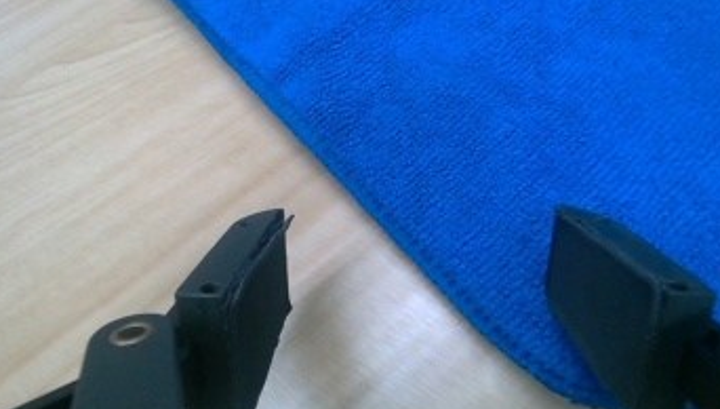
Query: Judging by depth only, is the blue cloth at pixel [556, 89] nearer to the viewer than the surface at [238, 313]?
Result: No.
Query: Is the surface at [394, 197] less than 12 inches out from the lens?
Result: Yes.
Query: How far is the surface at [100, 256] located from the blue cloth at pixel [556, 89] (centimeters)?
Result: About 13.5 centimeters.
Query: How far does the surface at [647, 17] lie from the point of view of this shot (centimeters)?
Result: About 12.8 centimeters.
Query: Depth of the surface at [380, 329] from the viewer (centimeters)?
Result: About 10.9 centimeters.
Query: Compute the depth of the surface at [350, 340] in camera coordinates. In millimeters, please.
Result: About 109 millimeters.
